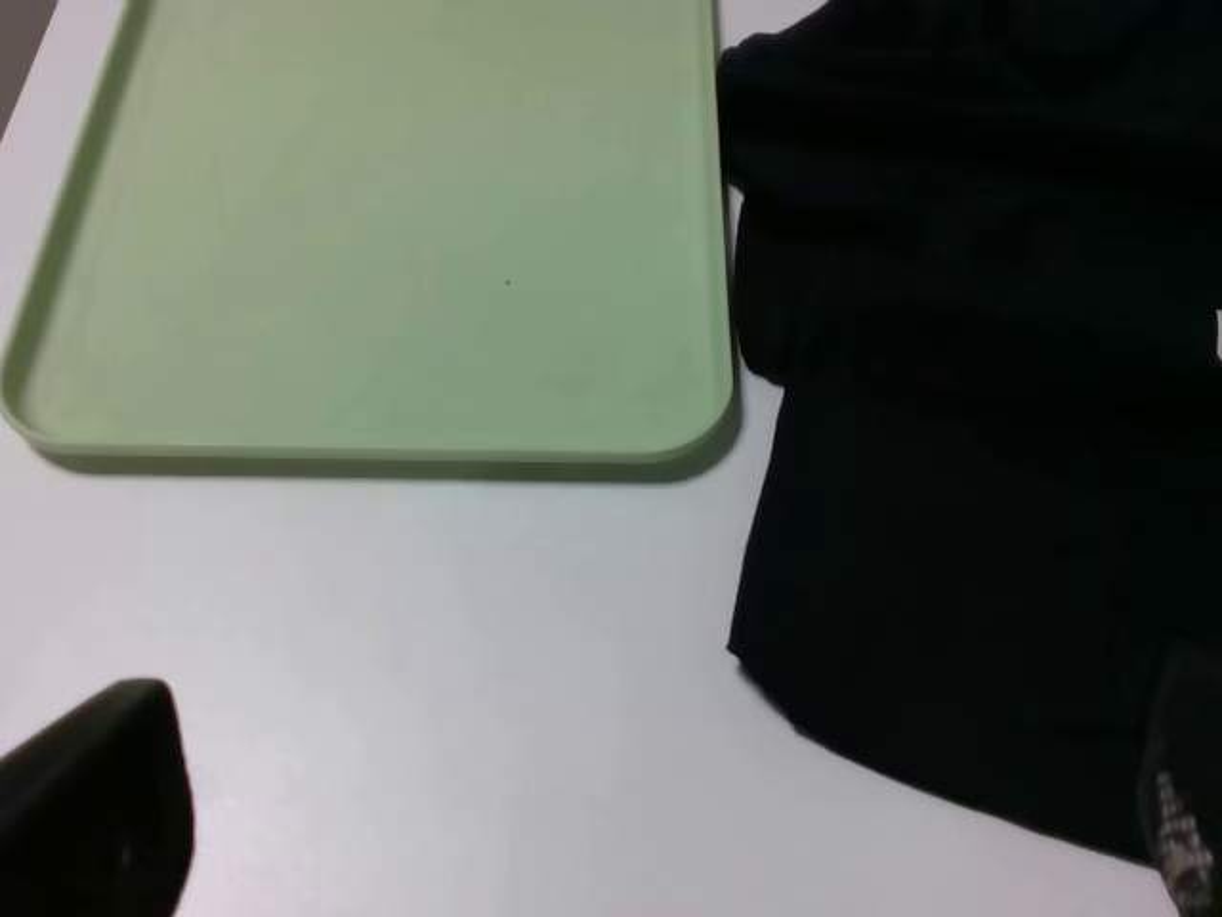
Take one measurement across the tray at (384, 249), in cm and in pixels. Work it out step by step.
Physical span ≈ 25.6 cm
Opposite edges: (44, 240), (726, 240)
Span in pixels = 726 − 44 = 682 px
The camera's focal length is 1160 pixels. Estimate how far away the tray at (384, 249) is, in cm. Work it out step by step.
Depth = focal length × physical span ÷ span in pixels = 1160 × 25.6 ÷ 682 = 43.5 cm
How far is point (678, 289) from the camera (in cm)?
43.8
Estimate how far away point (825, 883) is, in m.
0.326
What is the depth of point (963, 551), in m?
0.378
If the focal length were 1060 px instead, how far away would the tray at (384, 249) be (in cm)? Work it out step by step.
Depth = focal length × physical span ÷ span in pixels = 1060 × 25.6 ÷ 682 = 39.8 cm
